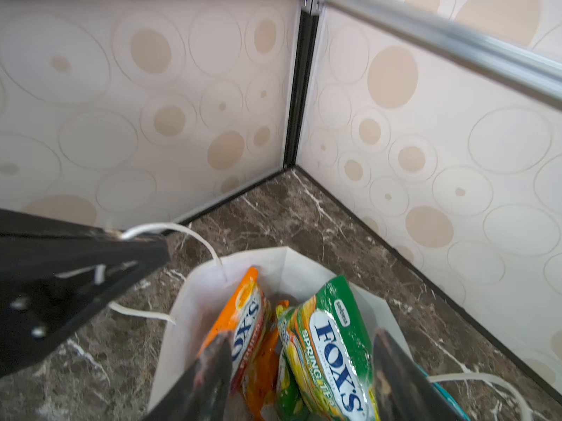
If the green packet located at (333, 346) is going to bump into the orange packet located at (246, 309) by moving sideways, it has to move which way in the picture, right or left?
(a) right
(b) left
(b)
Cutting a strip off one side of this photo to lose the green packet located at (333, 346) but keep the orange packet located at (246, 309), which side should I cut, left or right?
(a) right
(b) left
(a)
